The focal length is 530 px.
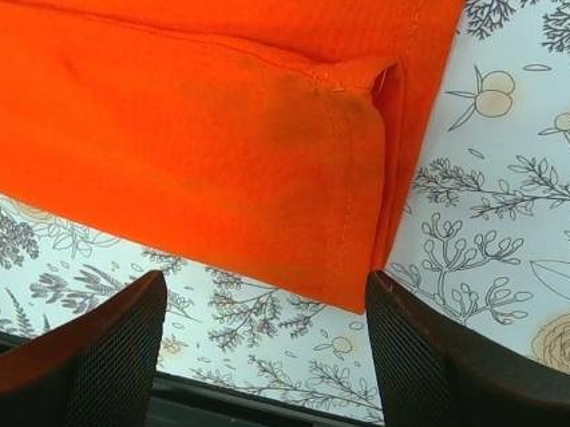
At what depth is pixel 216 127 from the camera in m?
0.202

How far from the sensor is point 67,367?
80 mm

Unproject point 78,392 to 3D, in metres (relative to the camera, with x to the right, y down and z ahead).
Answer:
(-0.032, 0.028, 0.080)

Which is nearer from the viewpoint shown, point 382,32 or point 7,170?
point 382,32

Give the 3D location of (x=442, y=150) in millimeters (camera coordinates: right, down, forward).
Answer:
(54, -22, 183)

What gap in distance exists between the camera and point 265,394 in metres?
0.270

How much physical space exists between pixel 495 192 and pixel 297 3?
9.3 cm

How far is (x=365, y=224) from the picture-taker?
0.200 m

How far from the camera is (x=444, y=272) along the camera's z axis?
0.670 feet

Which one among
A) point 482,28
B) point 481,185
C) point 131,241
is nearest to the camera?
point 482,28

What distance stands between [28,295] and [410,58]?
251mm

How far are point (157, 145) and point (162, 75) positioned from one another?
0.030 metres

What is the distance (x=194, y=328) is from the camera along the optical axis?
26.6 centimetres

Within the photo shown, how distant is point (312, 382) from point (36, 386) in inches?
7.88

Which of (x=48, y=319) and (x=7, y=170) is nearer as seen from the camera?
(x=7, y=170)

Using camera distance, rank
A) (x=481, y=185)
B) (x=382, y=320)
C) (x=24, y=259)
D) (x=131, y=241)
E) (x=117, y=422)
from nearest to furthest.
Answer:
(x=117, y=422) → (x=382, y=320) → (x=481, y=185) → (x=131, y=241) → (x=24, y=259)

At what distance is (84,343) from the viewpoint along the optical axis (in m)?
0.090

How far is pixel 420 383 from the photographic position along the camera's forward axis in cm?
9.4

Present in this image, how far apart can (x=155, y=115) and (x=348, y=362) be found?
13.8cm

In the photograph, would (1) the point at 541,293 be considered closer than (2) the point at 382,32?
No

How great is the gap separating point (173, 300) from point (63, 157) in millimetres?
87

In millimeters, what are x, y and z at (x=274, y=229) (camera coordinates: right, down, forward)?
(-4, 7, 217)

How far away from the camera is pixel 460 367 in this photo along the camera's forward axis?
0.082 metres
